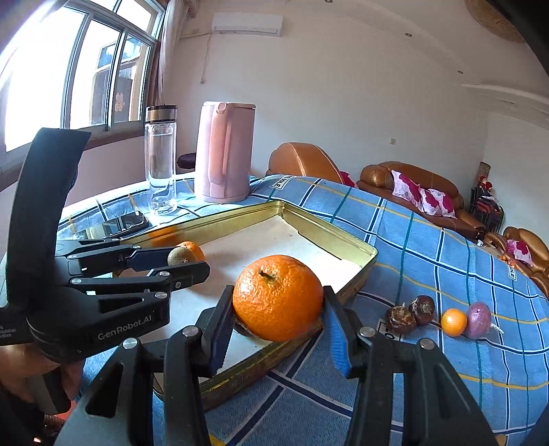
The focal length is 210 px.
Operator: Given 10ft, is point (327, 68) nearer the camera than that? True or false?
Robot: true
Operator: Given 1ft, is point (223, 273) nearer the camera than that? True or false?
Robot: true
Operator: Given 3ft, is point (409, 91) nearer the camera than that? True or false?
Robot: false
